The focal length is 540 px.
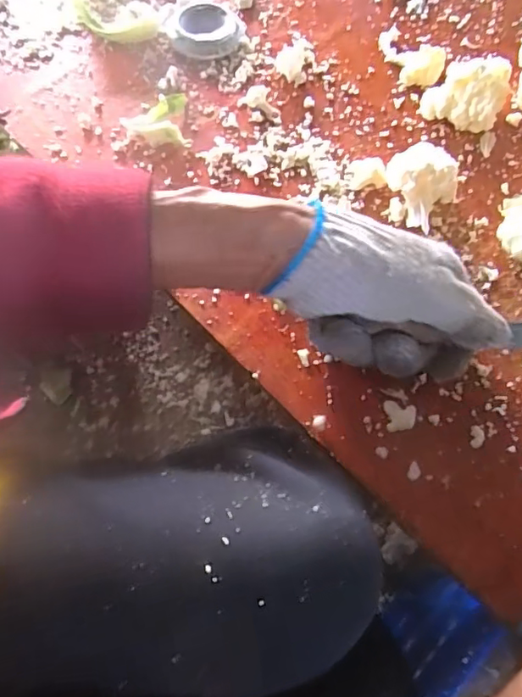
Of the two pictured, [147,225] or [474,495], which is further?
[474,495]

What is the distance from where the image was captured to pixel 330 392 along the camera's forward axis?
337 mm

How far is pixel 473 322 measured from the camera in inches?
11.46

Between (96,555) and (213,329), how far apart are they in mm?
168

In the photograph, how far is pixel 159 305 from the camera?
751mm

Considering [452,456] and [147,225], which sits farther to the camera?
[452,456]

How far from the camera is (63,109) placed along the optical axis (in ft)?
1.39

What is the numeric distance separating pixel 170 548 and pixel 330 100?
35.2cm

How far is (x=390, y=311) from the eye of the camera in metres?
0.29

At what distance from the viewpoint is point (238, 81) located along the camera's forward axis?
428 mm

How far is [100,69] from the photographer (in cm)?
43.7

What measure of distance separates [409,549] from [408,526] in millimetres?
357

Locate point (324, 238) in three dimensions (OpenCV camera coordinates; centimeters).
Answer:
(3.1, -5.4, 26.7)

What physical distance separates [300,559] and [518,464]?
176 millimetres

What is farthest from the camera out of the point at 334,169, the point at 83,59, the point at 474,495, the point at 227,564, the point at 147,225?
the point at 83,59

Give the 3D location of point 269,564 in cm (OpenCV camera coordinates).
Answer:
(0.3, 8.4, 21.3)

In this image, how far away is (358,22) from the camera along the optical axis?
45.5 cm

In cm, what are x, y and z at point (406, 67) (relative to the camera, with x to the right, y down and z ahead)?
(11.3, -21.9, 42.3)

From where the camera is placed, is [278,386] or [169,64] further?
[169,64]

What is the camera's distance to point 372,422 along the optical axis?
0.33 m

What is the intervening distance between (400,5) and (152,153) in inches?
9.92

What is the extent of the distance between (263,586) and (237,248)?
6.34 inches

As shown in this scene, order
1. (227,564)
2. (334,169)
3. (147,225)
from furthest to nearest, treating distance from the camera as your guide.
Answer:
(334,169) → (147,225) → (227,564)
